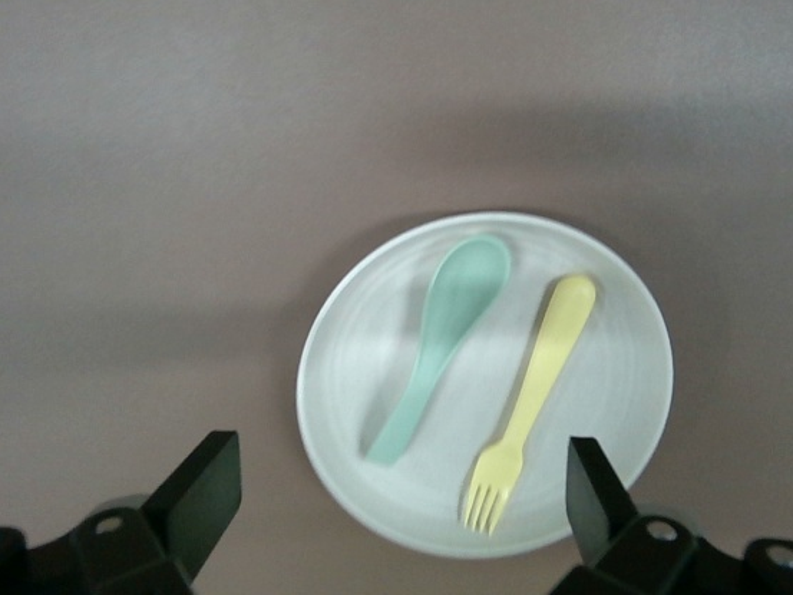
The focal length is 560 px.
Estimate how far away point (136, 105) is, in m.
0.27
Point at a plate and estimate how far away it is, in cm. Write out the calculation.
Location: (611, 393)
Edge pixels: (297, 384), (671, 384)
Size in pixels = 671 − 297 = 374 px
True size ≈ 19.7 cm
Distance from the camera = focal length × true size / size in pixels = 560 × 19.7 / 374 = 29.5 cm
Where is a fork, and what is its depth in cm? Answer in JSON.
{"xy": [499, 465], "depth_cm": 32.1}
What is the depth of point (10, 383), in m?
0.30
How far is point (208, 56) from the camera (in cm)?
26.3
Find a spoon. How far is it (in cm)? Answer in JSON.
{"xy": [471, 275], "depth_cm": 28.3}
